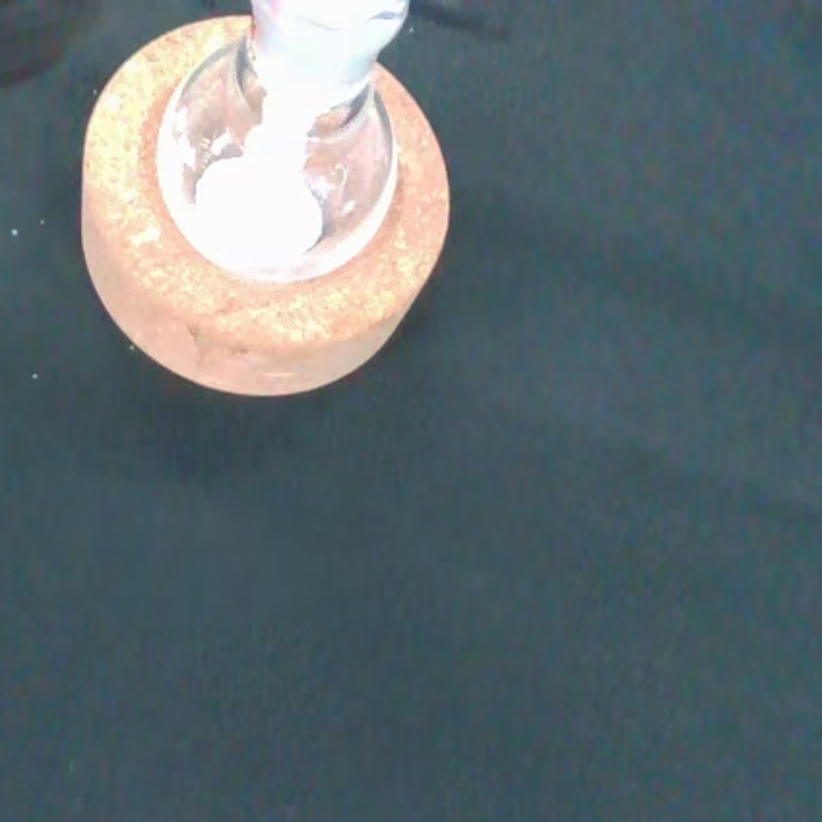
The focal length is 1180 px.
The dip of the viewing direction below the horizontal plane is 63°.
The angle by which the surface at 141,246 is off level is 10°.
